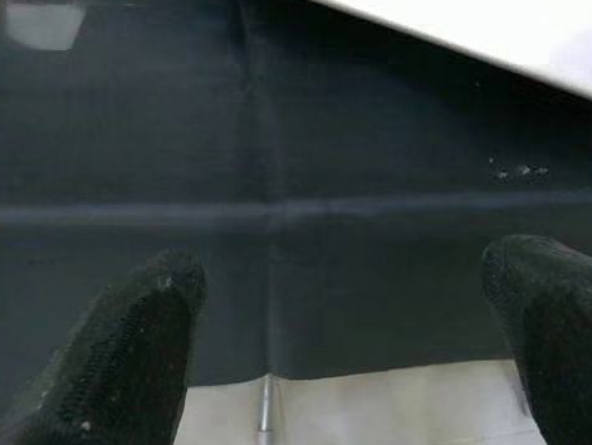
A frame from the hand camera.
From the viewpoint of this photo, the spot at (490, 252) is 101 millimeters away.
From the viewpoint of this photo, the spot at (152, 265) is 90 millimeters away.
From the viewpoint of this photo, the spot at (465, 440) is 865 millimeters away.
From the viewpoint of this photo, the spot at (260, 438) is 852 millimeters away.
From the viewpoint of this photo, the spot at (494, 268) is 96 millimeters away.
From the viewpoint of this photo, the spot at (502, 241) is 99 millimeters away.
